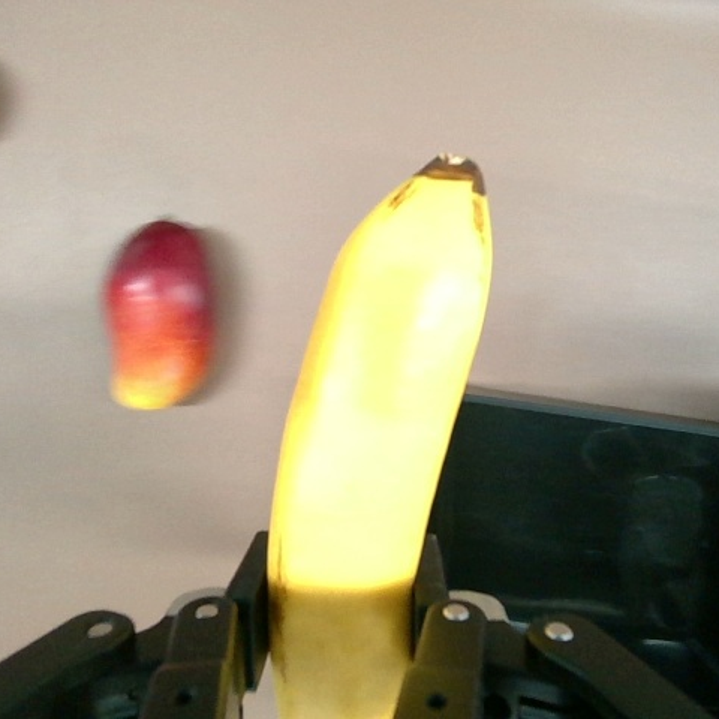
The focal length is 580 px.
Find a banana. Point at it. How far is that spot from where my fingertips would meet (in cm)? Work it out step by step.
Where the fingertips would meet: at (344, 585), depth ≈ 16.4 cm
Banana: at (376, 450), depth ≈ 12.3 cm
Forward = object depth - fingertip depth = 12.3 - 16.4 = -4.1 cm
Right of the fingertips ≈ 0.9 cm
Down from the fingertips ≈ -4.4 cm
Distance = √(forward² + right² + down²) = √((-4.1)² + 0.9² + (-4.4)²) = 6.1 cm
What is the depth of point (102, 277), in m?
0.398
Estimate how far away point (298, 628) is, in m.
0.130
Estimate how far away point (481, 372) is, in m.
0.409
